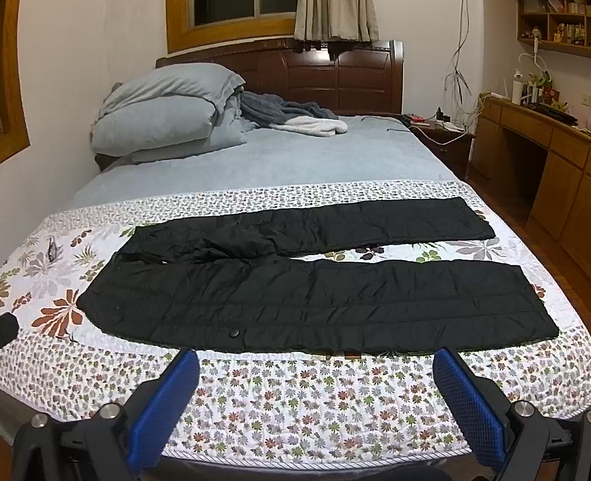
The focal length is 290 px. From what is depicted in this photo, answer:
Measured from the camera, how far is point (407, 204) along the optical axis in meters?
0.75

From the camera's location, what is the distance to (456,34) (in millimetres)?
1607

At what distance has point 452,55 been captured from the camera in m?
1.71

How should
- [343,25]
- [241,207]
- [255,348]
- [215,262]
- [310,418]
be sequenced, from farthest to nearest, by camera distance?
[343,25]
[241,207]
[215,262]
[255,348]
[310,418]

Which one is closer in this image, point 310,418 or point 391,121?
point 310,418

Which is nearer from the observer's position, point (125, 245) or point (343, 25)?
point (125, 245)

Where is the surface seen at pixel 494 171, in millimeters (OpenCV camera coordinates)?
(1517, -570, 1807)

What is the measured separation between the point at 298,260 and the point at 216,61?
1.93m

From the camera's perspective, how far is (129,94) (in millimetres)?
1178

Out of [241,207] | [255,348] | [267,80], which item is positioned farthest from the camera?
[267,80]

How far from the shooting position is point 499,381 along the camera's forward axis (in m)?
0.30

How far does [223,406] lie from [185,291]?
0.25 metres

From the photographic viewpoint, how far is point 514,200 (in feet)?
6.04

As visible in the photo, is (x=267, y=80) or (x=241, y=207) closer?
(x=241, y=207)

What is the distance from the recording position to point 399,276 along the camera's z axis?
509 millimetres

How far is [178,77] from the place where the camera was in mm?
1174

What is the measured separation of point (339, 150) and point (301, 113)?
1.649 feet

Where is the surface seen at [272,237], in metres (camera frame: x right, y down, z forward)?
(-0.051, -0.008, 0.647)

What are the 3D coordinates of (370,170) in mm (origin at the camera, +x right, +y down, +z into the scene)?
(267, -258, 1009)

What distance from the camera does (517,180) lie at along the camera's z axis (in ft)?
5.86

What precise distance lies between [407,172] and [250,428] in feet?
3.15

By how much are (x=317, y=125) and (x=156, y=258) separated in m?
1.13

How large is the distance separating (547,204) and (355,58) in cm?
161.7
